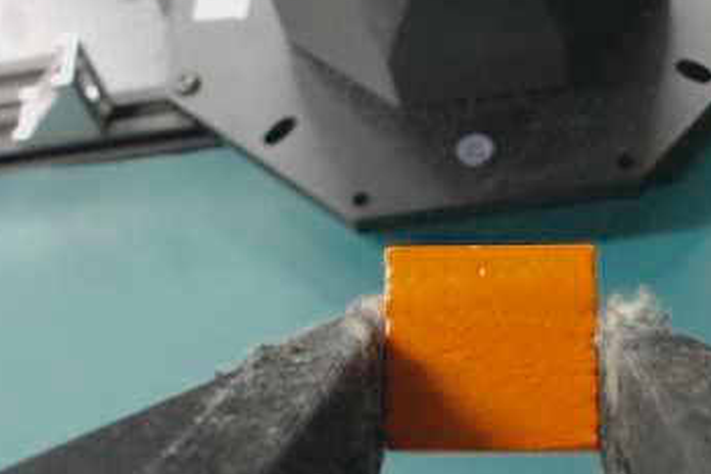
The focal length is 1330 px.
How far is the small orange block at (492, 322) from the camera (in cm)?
15.8
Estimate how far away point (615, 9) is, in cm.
34.8
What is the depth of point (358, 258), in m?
0.36
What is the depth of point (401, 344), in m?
0.16
